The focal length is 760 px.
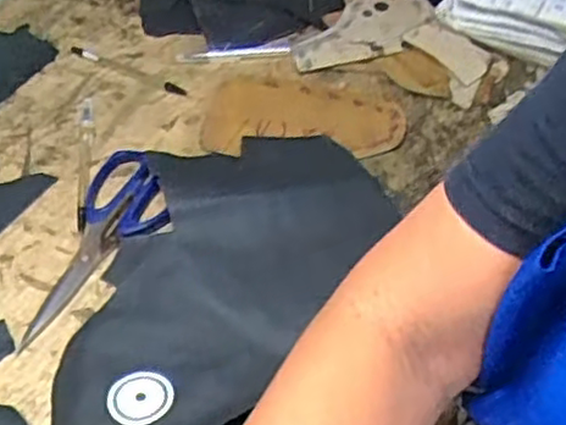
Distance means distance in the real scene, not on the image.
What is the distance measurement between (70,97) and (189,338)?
0.966 ft

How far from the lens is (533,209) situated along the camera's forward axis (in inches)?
11.40

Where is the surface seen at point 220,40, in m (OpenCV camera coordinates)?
(-0.059, -0.161, 0.716)

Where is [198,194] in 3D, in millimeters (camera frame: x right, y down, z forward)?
(-63, -13, 564)

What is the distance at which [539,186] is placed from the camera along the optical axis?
28.9 cm

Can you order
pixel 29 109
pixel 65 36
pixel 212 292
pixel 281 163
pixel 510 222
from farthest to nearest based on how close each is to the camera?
pixel 65 36, pixel 29 109, pixel 281 163, pixel 212 292, pixel 510 222

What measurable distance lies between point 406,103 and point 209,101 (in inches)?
6.69

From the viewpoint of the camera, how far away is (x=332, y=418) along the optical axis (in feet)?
1.012

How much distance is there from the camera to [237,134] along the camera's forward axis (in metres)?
0.639

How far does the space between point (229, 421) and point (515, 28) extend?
0.421 metres

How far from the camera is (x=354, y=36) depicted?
0.699m

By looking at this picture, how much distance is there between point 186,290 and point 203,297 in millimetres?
14

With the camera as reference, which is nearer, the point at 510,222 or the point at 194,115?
the point at 510,222

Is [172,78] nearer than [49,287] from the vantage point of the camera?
No

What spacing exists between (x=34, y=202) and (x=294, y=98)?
0.767 feet

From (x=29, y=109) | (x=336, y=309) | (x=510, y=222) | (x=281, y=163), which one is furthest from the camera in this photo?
(x=29, y=109)

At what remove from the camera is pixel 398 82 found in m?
0.667

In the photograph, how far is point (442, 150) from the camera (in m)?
0.611

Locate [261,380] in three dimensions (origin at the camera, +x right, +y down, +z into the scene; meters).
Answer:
(-0.014, 0.107, 0.486)

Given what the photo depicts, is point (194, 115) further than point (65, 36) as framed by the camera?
No

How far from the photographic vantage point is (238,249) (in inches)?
21.37

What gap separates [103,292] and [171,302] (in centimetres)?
5.6

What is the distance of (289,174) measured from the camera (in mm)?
594
